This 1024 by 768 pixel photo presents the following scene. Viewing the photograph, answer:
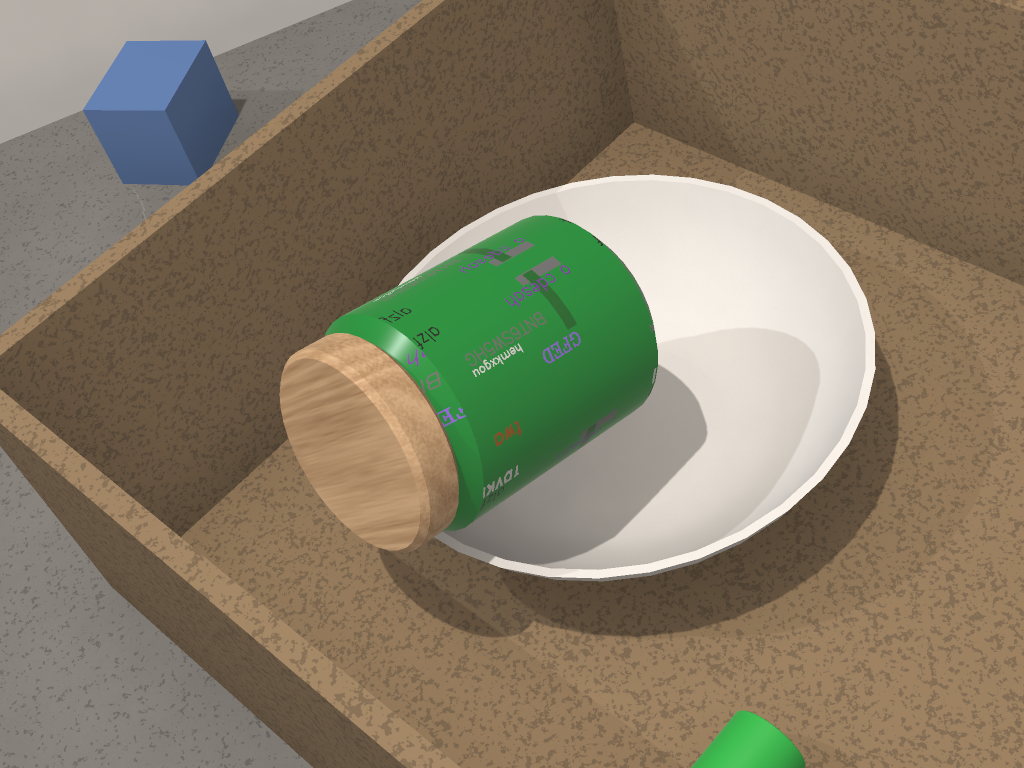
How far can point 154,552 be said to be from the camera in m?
0.357

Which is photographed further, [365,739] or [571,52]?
[571,52]

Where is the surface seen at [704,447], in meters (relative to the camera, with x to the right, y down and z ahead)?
(0.067, 0.022, 0.485)

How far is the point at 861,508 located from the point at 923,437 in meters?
0.036

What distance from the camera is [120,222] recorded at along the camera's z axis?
639mm

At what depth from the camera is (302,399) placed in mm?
411

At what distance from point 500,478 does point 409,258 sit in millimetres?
158

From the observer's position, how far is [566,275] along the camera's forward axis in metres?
0.421

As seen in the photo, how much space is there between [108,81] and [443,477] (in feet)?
1.108

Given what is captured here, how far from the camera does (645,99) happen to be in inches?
23.27

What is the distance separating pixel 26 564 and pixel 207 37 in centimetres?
33.5

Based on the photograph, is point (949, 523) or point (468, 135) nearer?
point (949, 523)

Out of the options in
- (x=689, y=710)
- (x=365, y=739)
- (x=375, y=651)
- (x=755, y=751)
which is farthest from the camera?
(x=375, y=651)

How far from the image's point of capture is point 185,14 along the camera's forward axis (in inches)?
28.61

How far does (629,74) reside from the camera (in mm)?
587

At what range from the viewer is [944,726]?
0.408 metres

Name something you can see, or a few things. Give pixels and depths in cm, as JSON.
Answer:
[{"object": "jar", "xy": [469, 381], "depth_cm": 39.1}]

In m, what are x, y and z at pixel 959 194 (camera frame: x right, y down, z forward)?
(0.160, -0.068, 0.498)
